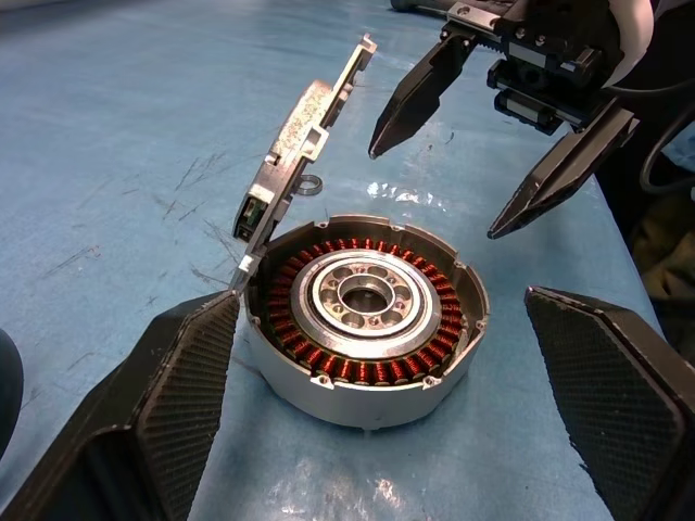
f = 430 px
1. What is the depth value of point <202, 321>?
0.082 m
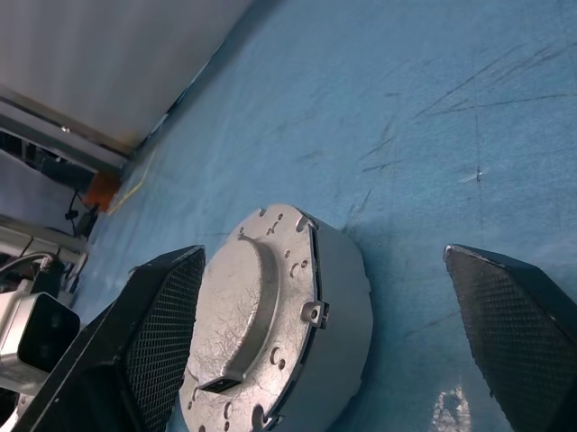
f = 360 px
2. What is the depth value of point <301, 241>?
0.125 m
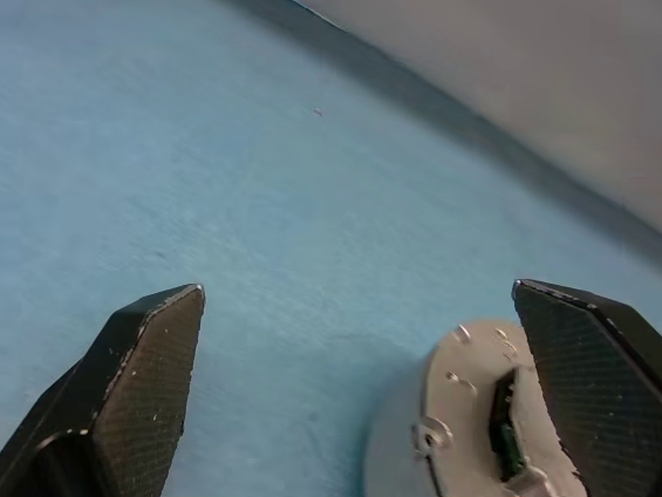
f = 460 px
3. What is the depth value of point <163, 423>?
0.079 m
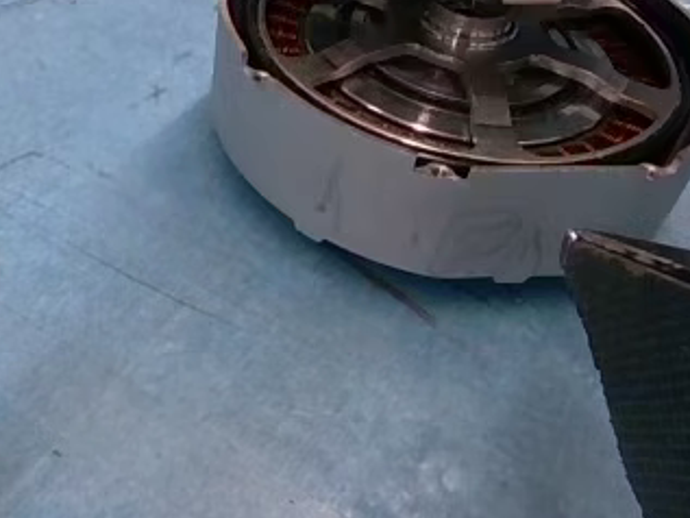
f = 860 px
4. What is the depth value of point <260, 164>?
0.147 m
